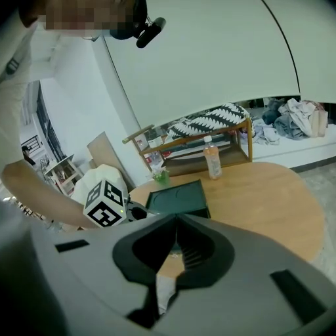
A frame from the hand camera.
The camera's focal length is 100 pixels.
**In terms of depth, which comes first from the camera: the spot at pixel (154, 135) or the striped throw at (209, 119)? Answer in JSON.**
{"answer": "striped throw at (209, 119)"}

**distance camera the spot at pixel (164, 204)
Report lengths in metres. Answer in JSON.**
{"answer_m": 0.388}

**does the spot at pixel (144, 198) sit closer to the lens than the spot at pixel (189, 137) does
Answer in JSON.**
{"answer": false}

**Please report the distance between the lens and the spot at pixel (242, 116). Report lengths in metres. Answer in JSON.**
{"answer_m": 0.358}

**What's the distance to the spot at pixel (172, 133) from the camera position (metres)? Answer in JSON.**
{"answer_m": 0.545}

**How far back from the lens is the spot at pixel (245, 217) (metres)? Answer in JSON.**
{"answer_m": 0.254}

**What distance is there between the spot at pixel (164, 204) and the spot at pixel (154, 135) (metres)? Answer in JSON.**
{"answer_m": 0.422}

